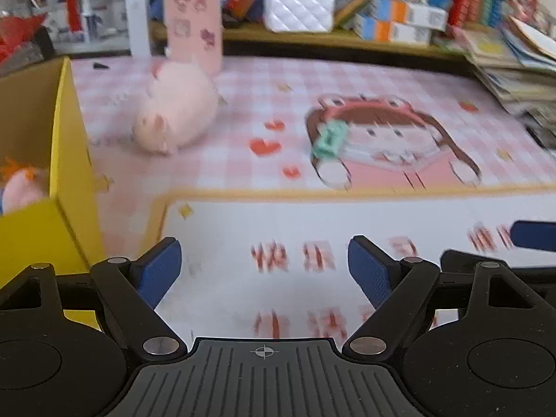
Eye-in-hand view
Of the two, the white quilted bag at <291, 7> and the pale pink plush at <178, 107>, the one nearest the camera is the pale pink plush.
